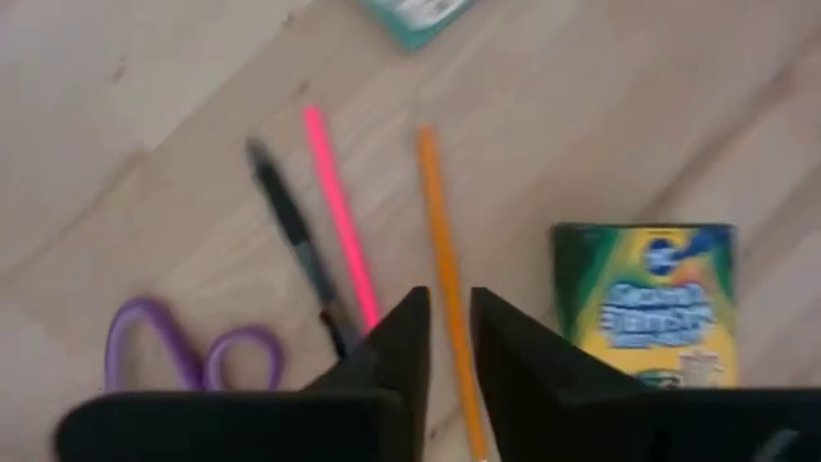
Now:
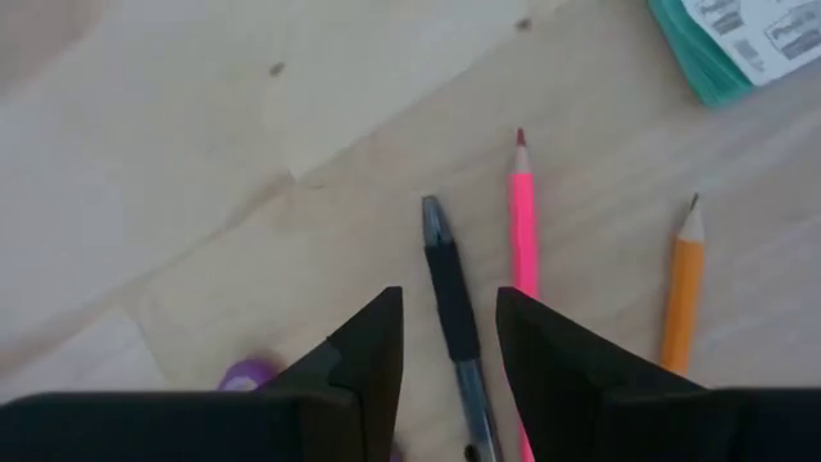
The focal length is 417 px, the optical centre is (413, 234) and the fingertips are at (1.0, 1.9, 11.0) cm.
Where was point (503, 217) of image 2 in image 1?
[305, 144]
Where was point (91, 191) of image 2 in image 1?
out of view
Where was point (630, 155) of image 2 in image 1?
[372, 88]
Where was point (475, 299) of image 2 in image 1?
[299, 204]
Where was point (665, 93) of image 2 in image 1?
[380, 47]
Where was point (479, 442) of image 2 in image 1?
[328, 306]
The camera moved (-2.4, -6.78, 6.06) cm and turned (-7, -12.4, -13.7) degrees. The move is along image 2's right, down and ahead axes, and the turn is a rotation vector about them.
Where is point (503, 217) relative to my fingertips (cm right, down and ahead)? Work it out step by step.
Match in image 1: (305, 144)
Lens distortion: small
With the camera's turn undone = (305, 144) rotated by (7, 12.4, 13.7) degrees = (425, 80)
Shift in y = 80 - 217 = -137 px
Pixels from centre = 80 - 234 = -154 px
Depth = (focal length * move down - pixels from centre * move ahead) / shift = (417 * (-6.78) - (-154) * 6.06) / (-137) = (-2827.26 - (-933.24)) / (-137) = -1894.02 / (-137) = 13.8 cm
Right of the camera = (x - centre x) * depth / focal length = (503 - 413) * 13.8 / 417 = 3.0 cm
Down from the camera = (y - centre y) * depth / focal length = (217 - 234) * 13.8 / 417 = -0.6 cm
Offset = (right, down, depth) - fingertips = (3.0, -0.6, 13.8) - (1.0, 1.9, 11.0) = (2.0, -2.5, 2.8) cm
If I closed now, would that point be between the fingertips? no
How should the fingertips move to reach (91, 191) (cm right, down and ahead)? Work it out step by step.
Match in image 1: out of view, so can't triangulate
Depth by eye ~ 16.1 cm
Right of the camera ~ -12.6 cm
Down from the camera ~ -1.7 cm
Offset = (right, down, depth) - fingertips = (-12.6, -1.7, 16.1) - (1.0, 1.9, 11.0) = (-13.6, -3.6, 5.1) cm
If I closed now, would that point be between the fingertips? no
